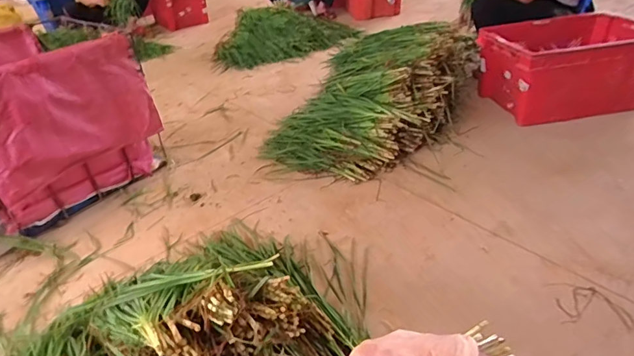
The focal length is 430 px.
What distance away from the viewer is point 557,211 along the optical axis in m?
1.522

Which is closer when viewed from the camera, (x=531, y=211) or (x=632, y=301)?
(x=632, y=301)

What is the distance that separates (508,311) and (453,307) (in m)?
0.136

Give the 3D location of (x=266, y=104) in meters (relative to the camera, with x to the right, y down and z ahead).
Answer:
(-0.256, -0.369, 2.159)

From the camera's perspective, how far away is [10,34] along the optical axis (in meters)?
1.632

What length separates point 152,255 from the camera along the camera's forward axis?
1293 millimetres

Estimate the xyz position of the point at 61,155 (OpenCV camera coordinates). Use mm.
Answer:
(-819, -73, 1342)

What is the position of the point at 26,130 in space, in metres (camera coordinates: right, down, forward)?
(-0.855, -0.142, 1.228)

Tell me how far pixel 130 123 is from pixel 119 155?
12.7 cm

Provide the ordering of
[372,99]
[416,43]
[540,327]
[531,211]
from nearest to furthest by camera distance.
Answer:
1. [540,327]
2. [531,211]
3. [372,99]
4. [416,43]

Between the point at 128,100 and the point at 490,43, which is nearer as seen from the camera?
the point at 128,100

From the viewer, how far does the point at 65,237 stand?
138.6cm

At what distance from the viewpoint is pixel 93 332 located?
0.818m

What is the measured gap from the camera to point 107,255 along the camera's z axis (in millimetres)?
1297

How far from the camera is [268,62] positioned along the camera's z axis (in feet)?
9.190

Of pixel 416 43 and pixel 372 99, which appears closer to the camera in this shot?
pixel 372 99

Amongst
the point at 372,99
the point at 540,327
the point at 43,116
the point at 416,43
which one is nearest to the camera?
the point at 540,327

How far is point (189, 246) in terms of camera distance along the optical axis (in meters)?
1.321

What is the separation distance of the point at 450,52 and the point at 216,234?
123.3 centimetres

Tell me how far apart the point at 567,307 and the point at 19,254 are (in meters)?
1.608

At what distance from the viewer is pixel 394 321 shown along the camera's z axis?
3.534 ft

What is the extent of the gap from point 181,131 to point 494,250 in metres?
1.450

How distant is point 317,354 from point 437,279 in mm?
418
